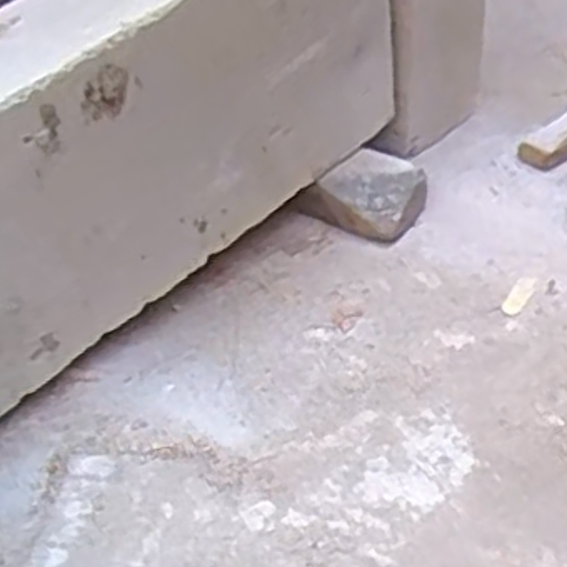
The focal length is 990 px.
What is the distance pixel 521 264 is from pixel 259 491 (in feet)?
0.914

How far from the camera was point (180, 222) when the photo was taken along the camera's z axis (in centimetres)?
70.4

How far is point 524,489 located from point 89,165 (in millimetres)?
339

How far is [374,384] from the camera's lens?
0.681 meters

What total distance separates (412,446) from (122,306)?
22.6 centimetres

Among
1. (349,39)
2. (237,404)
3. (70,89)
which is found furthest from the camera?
(349,39)

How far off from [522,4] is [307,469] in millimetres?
628

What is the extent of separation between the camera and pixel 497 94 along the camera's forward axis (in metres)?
0.933

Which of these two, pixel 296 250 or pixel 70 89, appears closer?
pixel 70 89

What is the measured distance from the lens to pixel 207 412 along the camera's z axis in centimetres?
67.2

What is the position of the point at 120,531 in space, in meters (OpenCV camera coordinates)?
(-0.101, 0.155, 0.605)

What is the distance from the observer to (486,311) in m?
0.722

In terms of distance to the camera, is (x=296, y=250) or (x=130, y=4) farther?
(x=296, y=250)

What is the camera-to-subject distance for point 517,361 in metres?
0.684

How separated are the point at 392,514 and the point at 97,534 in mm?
184

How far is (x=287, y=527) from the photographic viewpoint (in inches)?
23.58

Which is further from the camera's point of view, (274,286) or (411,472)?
(274,286)

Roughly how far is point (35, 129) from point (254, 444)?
0.242m

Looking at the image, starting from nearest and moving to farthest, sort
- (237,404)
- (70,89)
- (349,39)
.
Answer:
(70,89) → (237,404) → (349,39)

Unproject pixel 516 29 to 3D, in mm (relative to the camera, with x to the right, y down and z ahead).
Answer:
(233, -252, 1015)

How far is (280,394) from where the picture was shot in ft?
2.237

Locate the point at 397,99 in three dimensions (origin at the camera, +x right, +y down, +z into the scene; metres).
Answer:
(0.094, -0.150, 0.827)

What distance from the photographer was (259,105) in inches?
27.93
